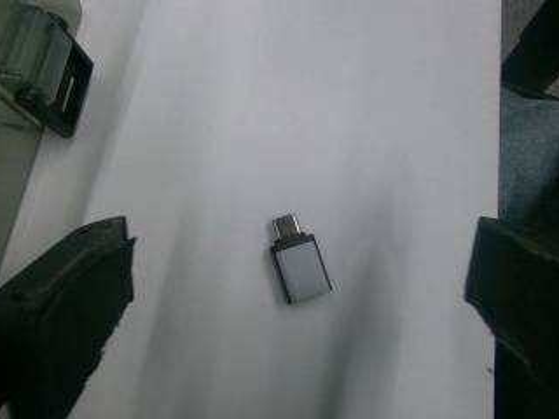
Prompt: Give the pixel coordinates of the small grey USB adapter. Answer 'n/a' if you can't see it.
Response: (299, 266)

Prompt: Give an estimate of the distance between the surface at (393, 374) and the surface at (247, 285).
Response: 5.2 cm

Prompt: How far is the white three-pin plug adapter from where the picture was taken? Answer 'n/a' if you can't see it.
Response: n/a

Prompt: how far is it the surface at (289, 350) to the surface at (386, 173)
Response: 6.6 cm

